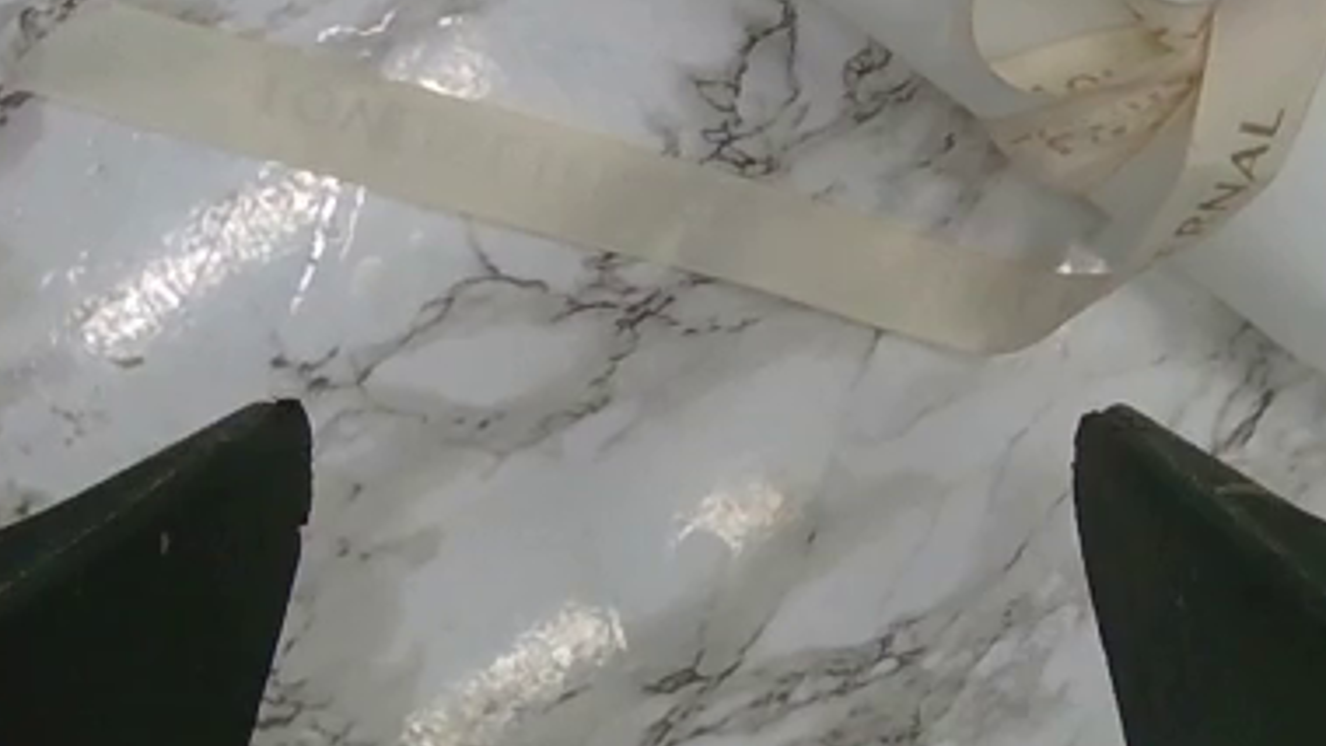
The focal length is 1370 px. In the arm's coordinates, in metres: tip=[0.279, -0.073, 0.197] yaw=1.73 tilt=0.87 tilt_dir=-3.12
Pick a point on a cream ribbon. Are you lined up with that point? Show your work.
Cream ribbon: pixel (1229, 85)
Spot straight below the gripper: (601, 328)
Error right in the picture ≈ 0.127 m
Error up in the picture ≈ 0.053 m
Picture right, in the arm's axes = (cos(yaw), sin(yaw)) = (cos(1.73), sin(1.73)) = (-0.159, 0.987)
Picture up, in the arm's axes = (-sin(yaw), cos(yaw)) = (-0.987, -0.159)
Move = error right × picture right + error up × picture up = 0.127 × (-0.159, 0.987) + 0.053 × (-0.987, -0.159) = (-0.073, 0.117) m
Goal = tip + move = (0.279, -0.073) + (-0.073, 0.117) = (0.206, 0.044) m
Distance to move = √((-0.073)² + 0.117²) = 0.138 m
Lined up (within 0.02 m)? 0.138 ≥ 0.02, so no
